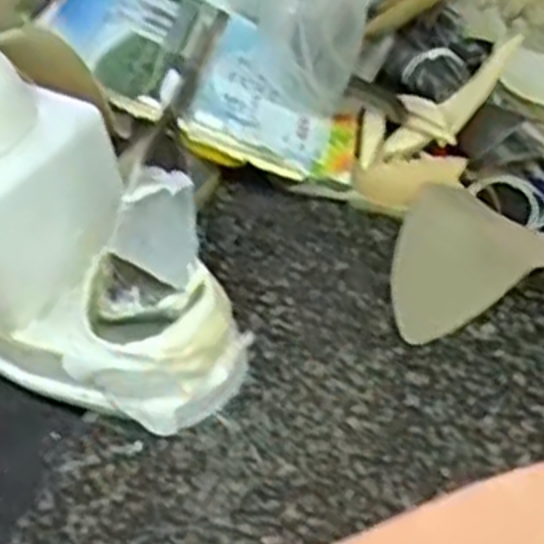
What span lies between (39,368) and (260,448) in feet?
0.399

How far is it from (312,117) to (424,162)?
0.253 feet

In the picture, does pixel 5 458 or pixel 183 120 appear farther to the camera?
pixel 183 120

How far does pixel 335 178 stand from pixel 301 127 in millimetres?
46

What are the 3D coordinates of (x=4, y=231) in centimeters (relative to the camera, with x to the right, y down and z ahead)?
(-12.9, -2.0, 46.5)

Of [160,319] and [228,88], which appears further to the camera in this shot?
[228,88]

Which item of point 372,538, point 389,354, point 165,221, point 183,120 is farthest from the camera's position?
point 183,120

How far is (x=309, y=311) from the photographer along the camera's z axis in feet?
1.806

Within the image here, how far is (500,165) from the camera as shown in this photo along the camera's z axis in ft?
2.045

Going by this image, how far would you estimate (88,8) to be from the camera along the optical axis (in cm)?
61.5

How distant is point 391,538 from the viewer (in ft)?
1.122

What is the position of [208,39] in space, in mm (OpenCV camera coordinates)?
(-42, -155, 645)

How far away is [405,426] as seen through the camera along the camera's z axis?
0.496 m

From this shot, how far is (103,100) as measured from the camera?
0.550 m

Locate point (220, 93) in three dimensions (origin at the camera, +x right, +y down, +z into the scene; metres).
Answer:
(-0.033, -0.113, 0.616)

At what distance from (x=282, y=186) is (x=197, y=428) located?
0.592 ft

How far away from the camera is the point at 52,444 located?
51.5 cm

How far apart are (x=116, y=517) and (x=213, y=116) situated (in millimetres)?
252

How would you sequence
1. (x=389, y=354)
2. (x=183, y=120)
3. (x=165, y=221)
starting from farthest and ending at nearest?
(x=183, y=120)
(x=389, y=354)
(x=165, y=221)

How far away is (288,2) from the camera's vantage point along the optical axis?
1.773 ft

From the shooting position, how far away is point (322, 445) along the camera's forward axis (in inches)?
19.37

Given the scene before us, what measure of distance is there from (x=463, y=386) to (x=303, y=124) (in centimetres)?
20.5

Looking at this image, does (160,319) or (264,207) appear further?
(264,207)
